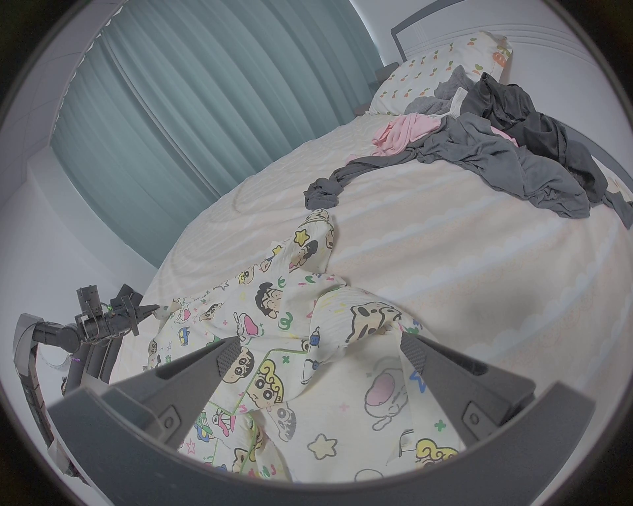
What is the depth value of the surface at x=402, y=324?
approx. 12.5 centimetres
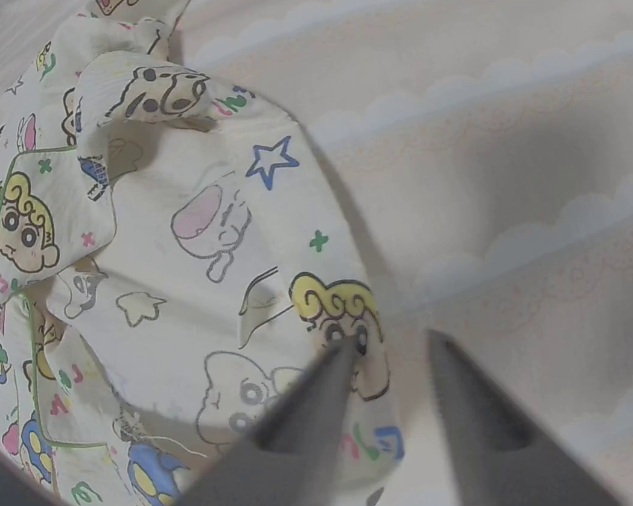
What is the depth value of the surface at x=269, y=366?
approx. 12.3 centimetres
